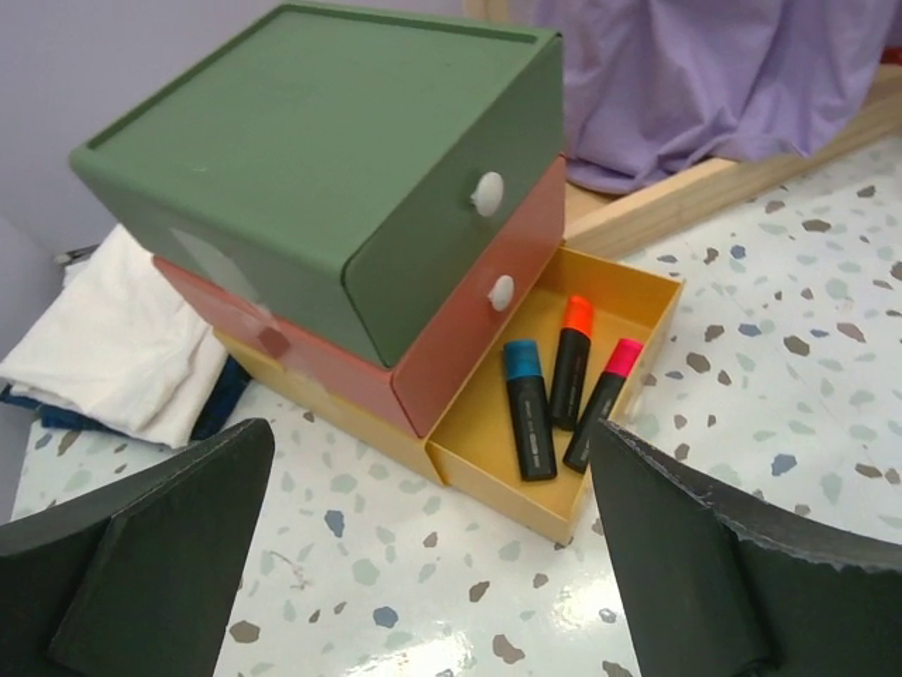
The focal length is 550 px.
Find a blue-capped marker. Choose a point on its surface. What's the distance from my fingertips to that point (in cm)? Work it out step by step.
Where the fingertips would meet: pixel (429, 434), depth ≈ 14.8 cm
Blue-capped marker: pixel (527, 401), depth ≈ 38.3 cm
Forward = object depth - fingertip depth = 38.3 - 14.8 = 23.5 cm
Right of the fingertips ≈ 5.5 cm
Down from the fingertips ≈ 1.6 cm
Straight-line distance = sqrt(forward^2 + right^2 + down^2) = sqrt(23.5^2 + 5.5^2 + 1.6^2) = 24.2 cm
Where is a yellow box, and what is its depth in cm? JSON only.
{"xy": [477, 412], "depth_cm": 40.5}
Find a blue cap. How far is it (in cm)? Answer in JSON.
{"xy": [522, 353], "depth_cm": 40.6}
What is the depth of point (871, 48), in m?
0.390
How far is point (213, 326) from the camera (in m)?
0.400
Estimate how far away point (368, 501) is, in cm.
38.3
